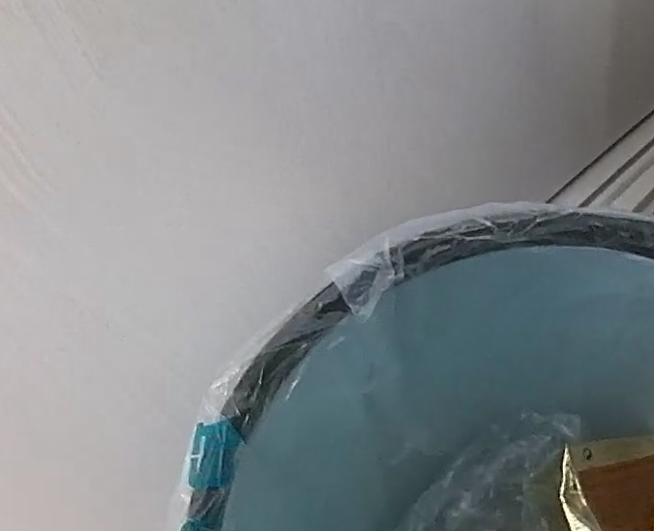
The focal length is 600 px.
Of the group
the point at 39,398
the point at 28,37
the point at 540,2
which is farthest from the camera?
the point at 540,2

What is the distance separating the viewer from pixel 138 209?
256mm

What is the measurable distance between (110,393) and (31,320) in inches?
2.66

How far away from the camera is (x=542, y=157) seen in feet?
1.46

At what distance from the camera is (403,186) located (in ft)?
1.19

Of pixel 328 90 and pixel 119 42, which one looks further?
pixel 328 90

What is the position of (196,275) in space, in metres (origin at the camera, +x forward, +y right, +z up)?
(0.296, -0.065, -0.003)

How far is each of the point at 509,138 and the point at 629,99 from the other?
17.1 cm

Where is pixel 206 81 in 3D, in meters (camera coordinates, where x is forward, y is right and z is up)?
(0.246, -0.054, 0.080)

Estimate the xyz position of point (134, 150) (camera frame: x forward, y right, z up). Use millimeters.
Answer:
(241, -82, 51)

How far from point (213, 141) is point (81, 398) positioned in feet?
0.45

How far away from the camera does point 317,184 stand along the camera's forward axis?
1.047 ft

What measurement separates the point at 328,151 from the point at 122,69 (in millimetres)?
125

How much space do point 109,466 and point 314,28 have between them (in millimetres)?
248

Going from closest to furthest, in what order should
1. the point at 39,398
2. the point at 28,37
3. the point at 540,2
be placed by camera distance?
the point at 28,37
the point at 39,398
the point at 540,2

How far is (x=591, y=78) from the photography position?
42.9 centimetres

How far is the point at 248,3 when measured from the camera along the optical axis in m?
0.24

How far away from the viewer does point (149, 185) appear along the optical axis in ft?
0.83

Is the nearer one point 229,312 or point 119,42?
point 119,42

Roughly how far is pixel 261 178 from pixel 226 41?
7.5 cm

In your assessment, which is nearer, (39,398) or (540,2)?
(39,398)

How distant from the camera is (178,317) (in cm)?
30.0

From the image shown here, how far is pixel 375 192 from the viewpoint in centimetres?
35.1
